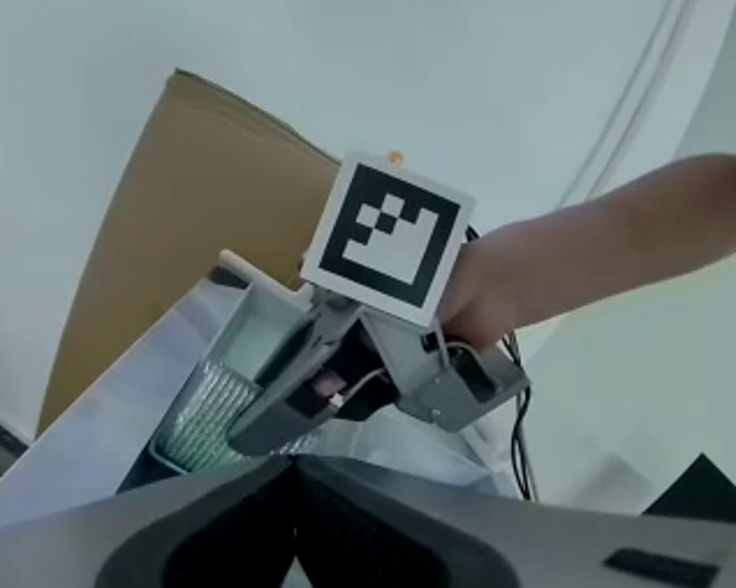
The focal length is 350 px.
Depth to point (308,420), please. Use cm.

Its depth is about 18.5 centimeters.

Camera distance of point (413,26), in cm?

It's roughly 41.8 centimeters from the lens.

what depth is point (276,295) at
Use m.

Maybe 0.358 meters.

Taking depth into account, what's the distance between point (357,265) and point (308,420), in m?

Around 0.092 meters.

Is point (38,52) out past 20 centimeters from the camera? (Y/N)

Y

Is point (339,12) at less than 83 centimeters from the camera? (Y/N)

Y

